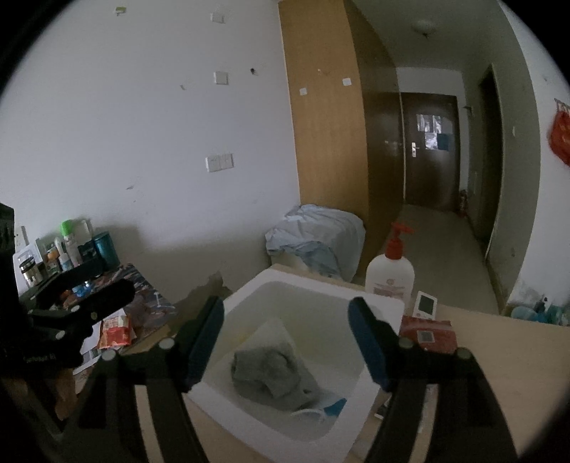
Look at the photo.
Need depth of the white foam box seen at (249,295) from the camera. 23.9 cm.
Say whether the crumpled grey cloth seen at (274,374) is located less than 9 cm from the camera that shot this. No.
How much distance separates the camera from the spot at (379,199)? 179.7 cm.
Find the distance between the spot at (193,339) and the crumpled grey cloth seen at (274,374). 15.8 cm.
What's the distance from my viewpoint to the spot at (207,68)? 88.1 cm.
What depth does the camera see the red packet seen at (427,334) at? 25.1 cm.
